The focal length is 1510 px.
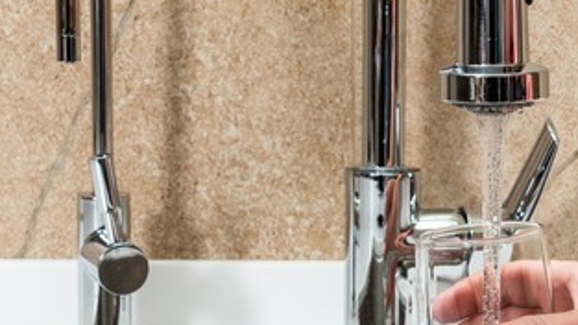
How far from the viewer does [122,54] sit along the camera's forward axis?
1052 millimetres

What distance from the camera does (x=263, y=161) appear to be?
1065mm

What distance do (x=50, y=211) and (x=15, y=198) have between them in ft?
0.08

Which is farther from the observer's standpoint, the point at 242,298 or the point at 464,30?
the point at 242,298

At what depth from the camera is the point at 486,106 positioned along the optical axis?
0.82 m

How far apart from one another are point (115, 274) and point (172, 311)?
14 centimetres

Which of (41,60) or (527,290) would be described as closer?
(527,290)

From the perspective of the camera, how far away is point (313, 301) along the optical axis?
1.08 metres

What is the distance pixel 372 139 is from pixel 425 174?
0.09 m

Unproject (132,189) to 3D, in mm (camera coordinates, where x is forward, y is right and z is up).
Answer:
(1069, -110, -19)

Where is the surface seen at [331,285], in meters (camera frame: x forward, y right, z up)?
(1.08, 0.03, -0.09)

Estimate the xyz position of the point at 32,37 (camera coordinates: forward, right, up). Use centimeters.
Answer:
(105, -18, 9)

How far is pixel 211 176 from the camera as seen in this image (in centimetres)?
107

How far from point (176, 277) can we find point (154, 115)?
4.6 inches

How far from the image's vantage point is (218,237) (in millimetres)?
1077

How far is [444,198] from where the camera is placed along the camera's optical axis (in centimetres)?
107

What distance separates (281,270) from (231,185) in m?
0.07

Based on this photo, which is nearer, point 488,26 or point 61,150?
point 488,26

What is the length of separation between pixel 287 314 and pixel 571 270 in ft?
0.99

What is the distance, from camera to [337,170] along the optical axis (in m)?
1.06

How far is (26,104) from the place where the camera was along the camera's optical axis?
106 centimetres
